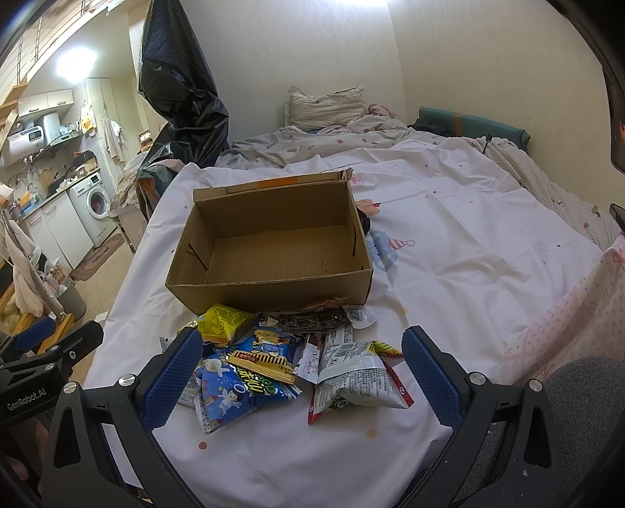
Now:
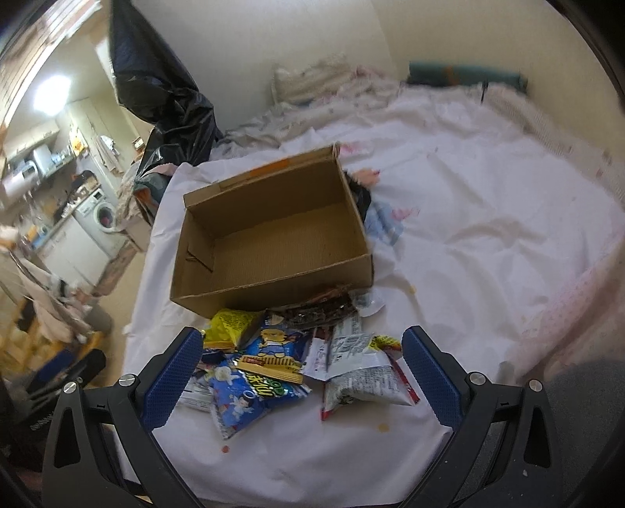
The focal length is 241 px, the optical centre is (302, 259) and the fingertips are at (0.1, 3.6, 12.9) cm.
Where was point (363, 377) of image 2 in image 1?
[361, 377]
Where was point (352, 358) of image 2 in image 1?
[350, 360]
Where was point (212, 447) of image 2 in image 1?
[187, 442]
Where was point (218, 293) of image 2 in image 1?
[218, 286]
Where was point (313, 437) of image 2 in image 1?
[299, 440]
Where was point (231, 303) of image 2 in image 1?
[226, 300]
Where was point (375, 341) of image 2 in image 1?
[373, 345]
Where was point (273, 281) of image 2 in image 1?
[276, 282]
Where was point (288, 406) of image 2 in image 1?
[276, 407]
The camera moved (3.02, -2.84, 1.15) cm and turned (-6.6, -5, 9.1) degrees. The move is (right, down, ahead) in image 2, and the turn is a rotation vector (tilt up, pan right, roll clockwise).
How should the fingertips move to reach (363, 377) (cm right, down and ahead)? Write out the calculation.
Match in image 1: (361, 377)
Lens distortion: large, but it mostly cancels out here
Without the rotation = (361, 377) rotated by (6.6, 5, -9.1) degrees = (396, 335)
Parallax in y = 335 - 377 = -42 px
Pixels from centre = 335 - 259 = 76 px
Depth = (focal length * move down - pixels from centre * move ahead) / parallax = (241 * (-2.84) - 76 * 1.15) / (-42) = (-684.44 - 87.4) / (-42) = -771.84 / (-42) = 18.4 cm
Right of the camera: about 5.2 cm
Down from the camera: about 10.0 cm
Offset = (right, down, depth) - fingertips = (5.2, 10.0, 18.4) - (0.1, 3.6, 12.9) = (5.1, 6.4, 5.5) cm
Between the fingers? no
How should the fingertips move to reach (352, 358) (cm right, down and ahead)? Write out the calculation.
Match in image 1: (350, 360)
Lens distortion: small
Without the rotation = (350, 360) rotated by (6.6, 5, -9.1) degrees = (383, 321)
Parallax in y = 321 - 358 = -37 px
Pixels from centre = 321 - 259 = 62 px
Depth = (focal length * move down - pixels from centre * move ahead) / parallax = (241 * (-2.84) - 62 * 1.15) / (-37) = (-684.44 - 71.3) / (-37) = -755.74 / (-37) = 20.4 cm
Right of the camera: about 4.6 cm
Down from the camera: about 9.0 cm
Offset = (right, down, depth) - fingertips = (4.6, 9.0, 20.4) - (0.1, 3.6, 12.9) = (4.5, 5.4, 7.5) cm
Between the fingers? no
